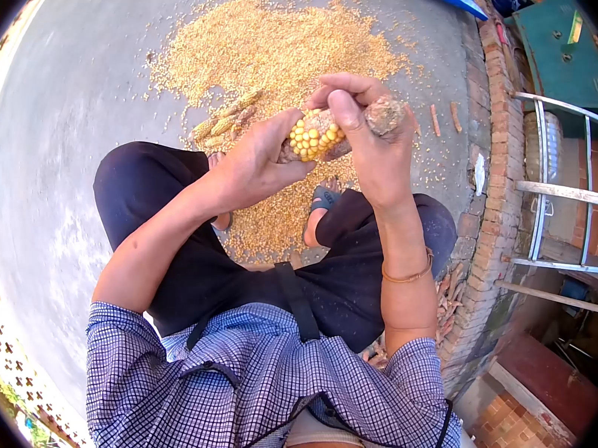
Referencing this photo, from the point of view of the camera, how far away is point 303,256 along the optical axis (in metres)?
0.780

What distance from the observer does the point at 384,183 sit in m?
0.179

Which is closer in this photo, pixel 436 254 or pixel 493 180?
pixel 436 254

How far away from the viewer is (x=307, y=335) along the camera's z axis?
0.335 metres

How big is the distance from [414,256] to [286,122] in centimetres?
19.5

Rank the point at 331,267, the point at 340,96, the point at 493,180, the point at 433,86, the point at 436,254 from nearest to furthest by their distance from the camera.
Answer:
the point at 340,96 → the point at 436,254 → the point at 331,267 → the point at 433,86 → the point at 493,180

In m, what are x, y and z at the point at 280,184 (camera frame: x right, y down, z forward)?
(-0.017, -0.036, 0.209)

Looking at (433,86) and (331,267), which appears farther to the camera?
(433,86)

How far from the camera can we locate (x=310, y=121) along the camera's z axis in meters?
0.193

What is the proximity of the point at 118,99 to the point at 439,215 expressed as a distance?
3.337 feet

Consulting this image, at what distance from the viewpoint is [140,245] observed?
0.655 feet

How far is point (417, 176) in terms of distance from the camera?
778 mm

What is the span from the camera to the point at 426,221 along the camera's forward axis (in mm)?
293

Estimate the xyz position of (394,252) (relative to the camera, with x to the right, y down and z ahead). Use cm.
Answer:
(10.8, 3.3, 24.5)

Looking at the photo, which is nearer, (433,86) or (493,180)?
(433,86)

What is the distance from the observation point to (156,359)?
0.214 metres

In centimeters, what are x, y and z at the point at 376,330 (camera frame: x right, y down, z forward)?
(13.9, 19.1, 36.5)

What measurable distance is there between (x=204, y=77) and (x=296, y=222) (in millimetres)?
589

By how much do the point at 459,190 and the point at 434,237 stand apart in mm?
740

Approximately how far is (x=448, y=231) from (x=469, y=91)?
96.4cm

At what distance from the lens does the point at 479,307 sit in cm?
83.7

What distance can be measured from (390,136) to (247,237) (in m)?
0.636

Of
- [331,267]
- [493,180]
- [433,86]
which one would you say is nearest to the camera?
[331,267]
